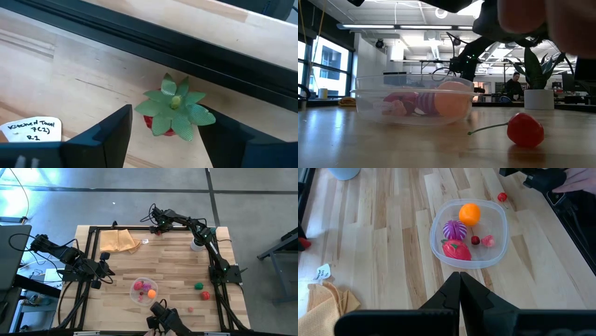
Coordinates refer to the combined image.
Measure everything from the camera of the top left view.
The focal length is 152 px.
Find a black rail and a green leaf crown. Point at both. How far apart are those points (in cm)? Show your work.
Black rail: pixel (186, 51), depth ≈ 9.9 cm
Green leaf crown: pixel (172, 112), depth ≈ 8.5 cm
Difference in the image plane ≈ 3.9 cm
Depth difference = 9.9 - 8.5 = 1.4 cm
Straight-line distance = sqrt(difference in the image plane^2 + depth difference^2) = sqrt(3.9^2 + 1.4^2) = 4.1 cm
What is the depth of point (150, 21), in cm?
10.4
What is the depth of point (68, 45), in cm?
11.8
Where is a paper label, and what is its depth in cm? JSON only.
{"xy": [32, 128], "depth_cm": 14.1}
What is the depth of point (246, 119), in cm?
10.8
